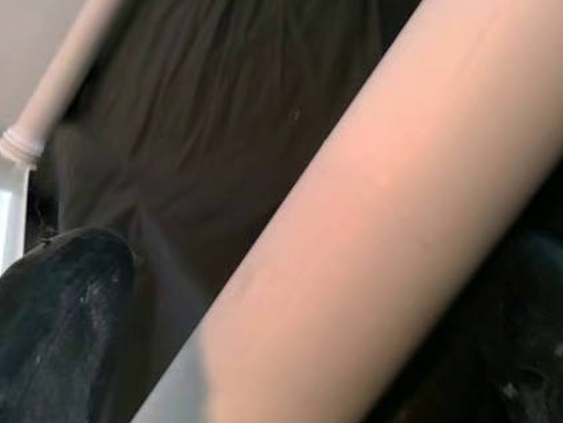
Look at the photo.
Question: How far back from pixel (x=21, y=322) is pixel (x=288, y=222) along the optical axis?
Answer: 2.3 centimeters.

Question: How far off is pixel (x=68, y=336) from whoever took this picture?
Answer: 7.3 centimeters.

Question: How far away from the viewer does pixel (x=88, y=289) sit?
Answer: 8.0 centimeters.

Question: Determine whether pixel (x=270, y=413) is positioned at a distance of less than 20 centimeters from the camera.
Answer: Yep.

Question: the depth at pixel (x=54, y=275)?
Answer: 7.3 centimeters.

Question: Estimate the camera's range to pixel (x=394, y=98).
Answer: 8.2 centimeters.

